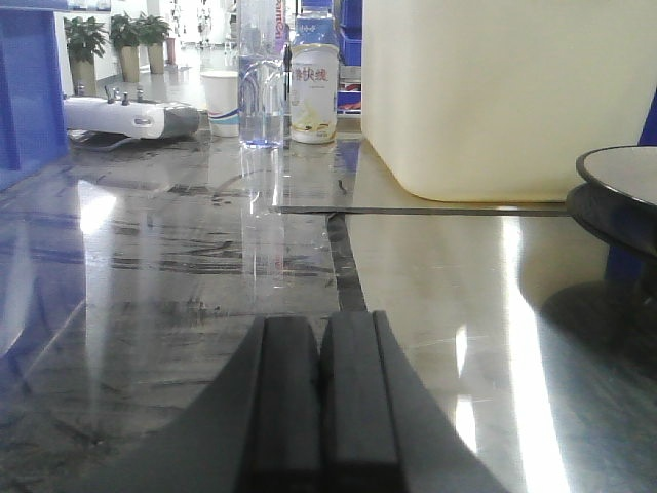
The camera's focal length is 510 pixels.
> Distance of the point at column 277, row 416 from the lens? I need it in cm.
Around 8 cm.
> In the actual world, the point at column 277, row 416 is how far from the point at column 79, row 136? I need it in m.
Around 0.64 m.
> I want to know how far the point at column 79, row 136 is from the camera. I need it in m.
Around 0.63 m.
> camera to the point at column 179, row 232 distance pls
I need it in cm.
Around 40 cm.
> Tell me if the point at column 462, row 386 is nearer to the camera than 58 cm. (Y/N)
Y.
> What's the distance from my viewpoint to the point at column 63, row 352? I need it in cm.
Around 25 cm.
